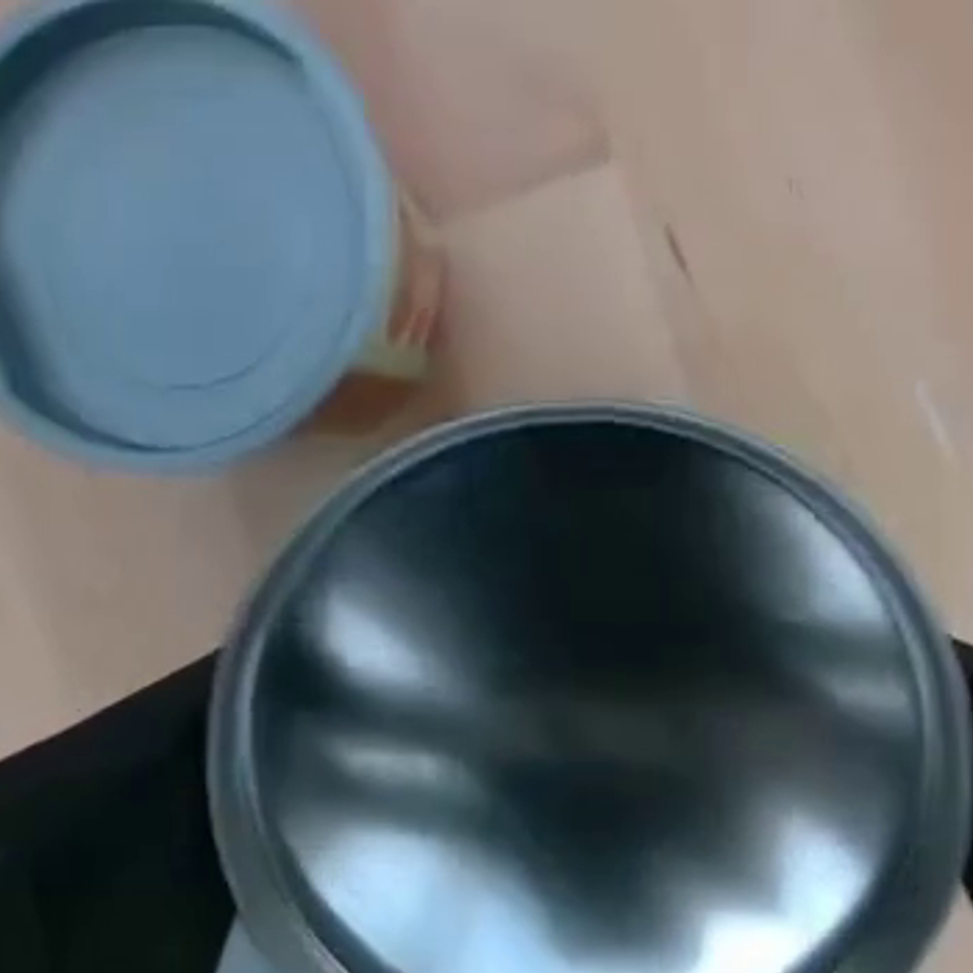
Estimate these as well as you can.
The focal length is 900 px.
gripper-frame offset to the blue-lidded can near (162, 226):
62 mm left, 48 mm up, 39 mm forward
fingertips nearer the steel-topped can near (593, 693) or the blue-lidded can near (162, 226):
the steel-topped can
